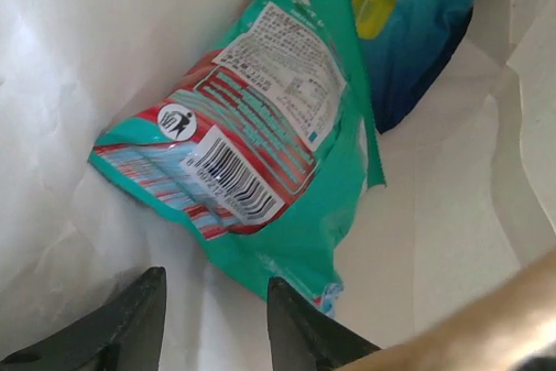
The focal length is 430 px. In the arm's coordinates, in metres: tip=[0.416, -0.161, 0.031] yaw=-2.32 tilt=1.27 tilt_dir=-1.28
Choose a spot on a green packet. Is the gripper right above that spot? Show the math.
Green packet: pixel (258, 153)
Spot straight below the gripper: (171, 281)
Offset right in the image ≈ -0.001 m
Offset up in the image ≈ 0.044 m
Image right, in the arm's axes = (cos(yaw), sin(yaw)) = (cos(-2.32), sin(-2.32)) = (-0.681, -0.732)
Image up, in the arm's axes = (-sin(yaw), cos(yaw)) = (0.732, -0.681)
Move = offset right · image right + offset up · image up = -0.001 · (-0.681, -0.732) + 0.044 · (0.732, -0.681) = (0.033, -0.029) m
Target = tip + move = (0.416, -0.161) + (0.033, -0.029) = (0.449, -0.190) m
Length of the move = √(0.033² + (-0.029)²) = 0.044 m
Lined up (within 0.02 m)? 0.044 ≥ 0.02, so no
